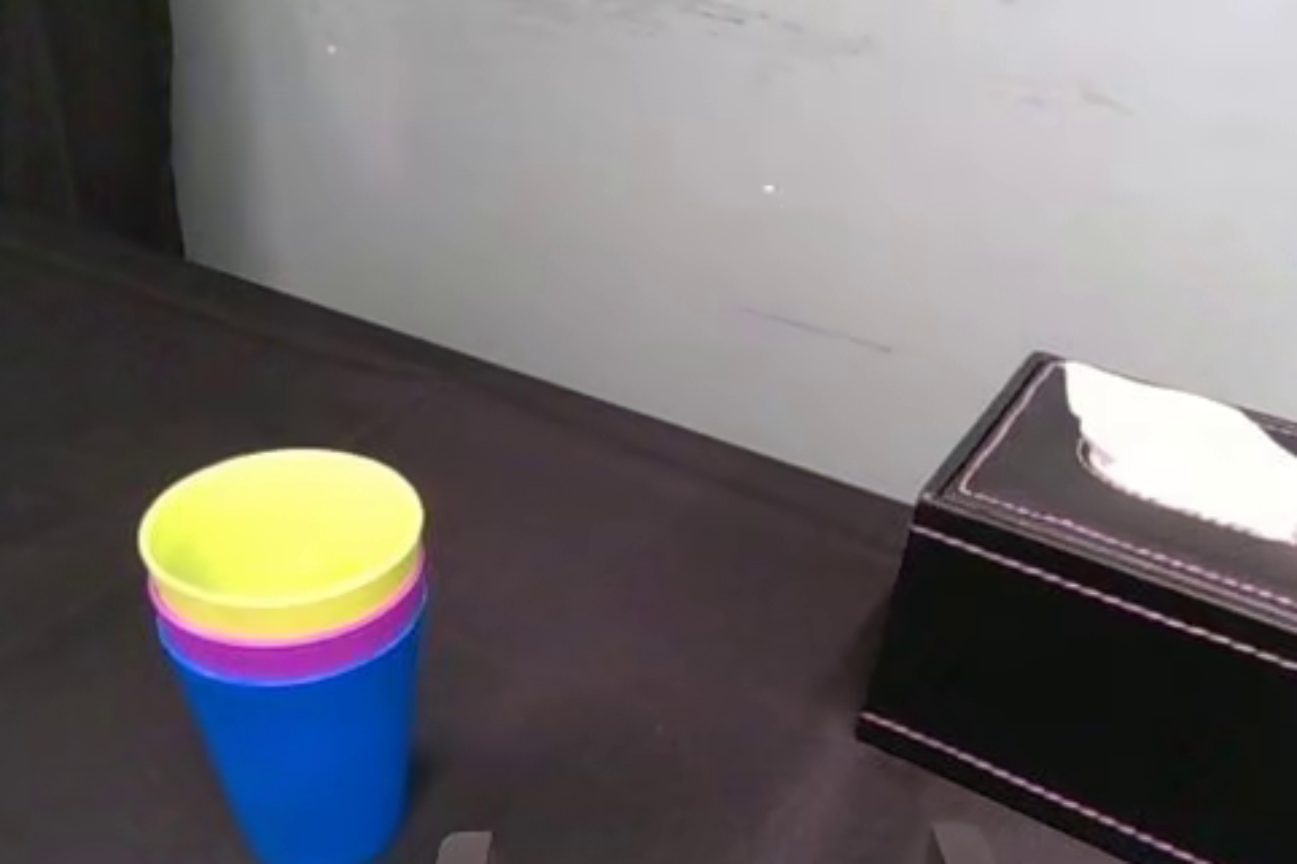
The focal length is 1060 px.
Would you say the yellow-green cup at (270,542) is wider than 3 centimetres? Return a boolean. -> true
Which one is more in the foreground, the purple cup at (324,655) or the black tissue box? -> purple cup
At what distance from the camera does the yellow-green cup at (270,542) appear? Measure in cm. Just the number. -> 27.6
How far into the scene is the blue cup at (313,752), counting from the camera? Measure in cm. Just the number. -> 25.2
